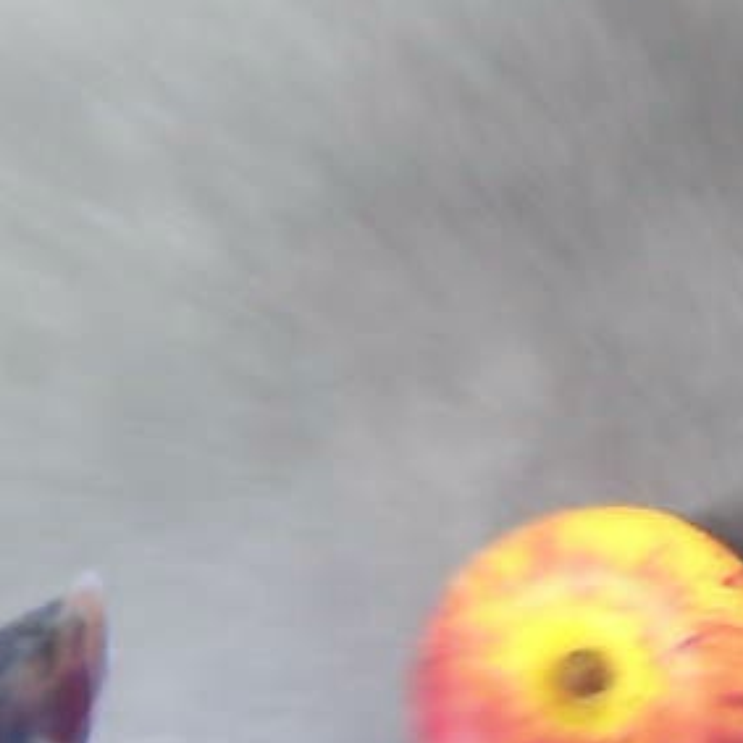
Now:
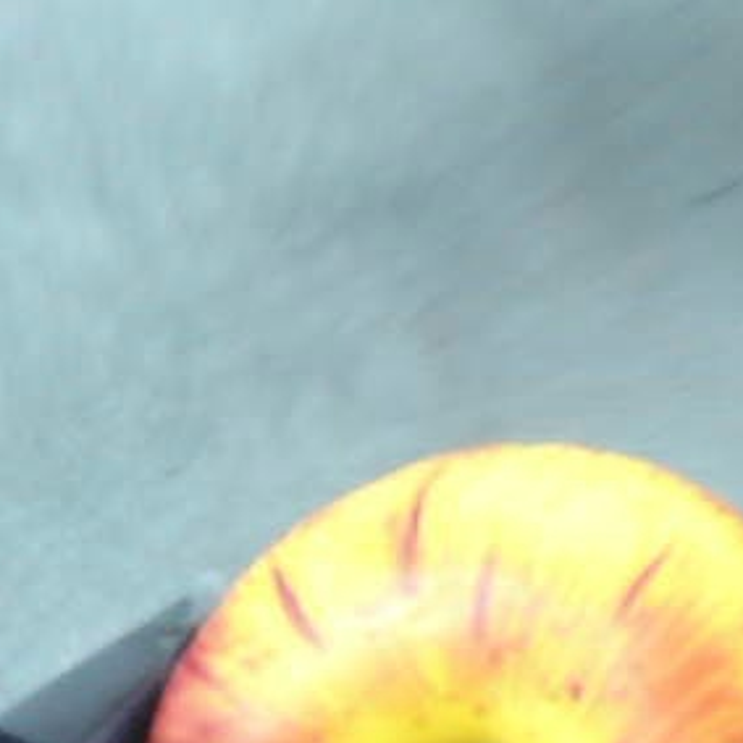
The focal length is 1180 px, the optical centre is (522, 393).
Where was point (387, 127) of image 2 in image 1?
[494, 127]
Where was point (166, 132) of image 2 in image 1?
[264, 133]
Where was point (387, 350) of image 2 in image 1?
[496, 358]
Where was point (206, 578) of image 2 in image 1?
[305, 597]
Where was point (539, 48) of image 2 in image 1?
[654, 46]
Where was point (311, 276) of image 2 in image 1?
[415, 281]
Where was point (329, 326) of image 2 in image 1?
[435, 333]
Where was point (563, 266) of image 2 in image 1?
[683, 271]
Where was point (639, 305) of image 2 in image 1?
out of view
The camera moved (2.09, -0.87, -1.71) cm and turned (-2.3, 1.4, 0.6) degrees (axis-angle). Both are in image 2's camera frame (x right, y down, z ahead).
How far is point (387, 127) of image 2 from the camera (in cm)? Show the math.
Same point in image 1: (494, 127)
Lens distortion: small
Without the rotation = (494, 127) rotated by (2.3, -1.4, -0.6) degrees = (462, 77)
Shift in x = 462 − 387 = 75 px
Pixels from centre = 462 − 522 = -60 px
Depth = (focal length × move right − pixels from centre × move ahead) ÷ shift = (1180 × 2.09 − (-60) × (-1.71)) ÷ 75 = (2466.2 − 102.6) ÷ 75 = 2363.6 ÷ 75 = 31.5 cm
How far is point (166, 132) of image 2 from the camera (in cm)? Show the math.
Same point in image 1: (264, 133)
Lens distortion: small
Without the rotation = (264, 133) rotated by (2.3, -1.4, -0.6) degrees = (228, 84)
Shift in x = 228 − 166 = 62 px
Pixels from centre = 228 − 522 = -294 px
Depth = (focal length × move right − pixels from centre × move ahead) ÷ shift = (1180 × 2.09 − (-294) × (-1.71)) ÷ 62 = (2466.2 − 502.74) ÷ 62 = 1963.46 ÷ 62 = 31.7 cm
